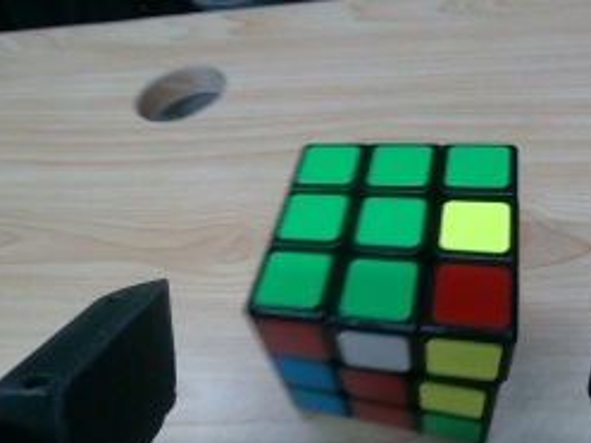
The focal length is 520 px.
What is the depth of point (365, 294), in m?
0.11
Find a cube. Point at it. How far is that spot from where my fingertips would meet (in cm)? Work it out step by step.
Where the fingertips would meet: pixel (371, 315), depth ≈ 11.2 cm
Cube: pixel (382, 303), depth ≈ 10.6 cm
Forward = object depth - fingertip depth = 10.6 - 11.2 = -0.6 cm
Right of the fingertips ≈ 0.2 cm
Down from the fingertips ≈ -0.3 cm
Straight-line distance = √(forward² + right² + down²) = √((-0.6)² + 0.2² + (-0.3)²) = 0.7 cm
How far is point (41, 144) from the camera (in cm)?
26.7
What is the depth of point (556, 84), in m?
0.22
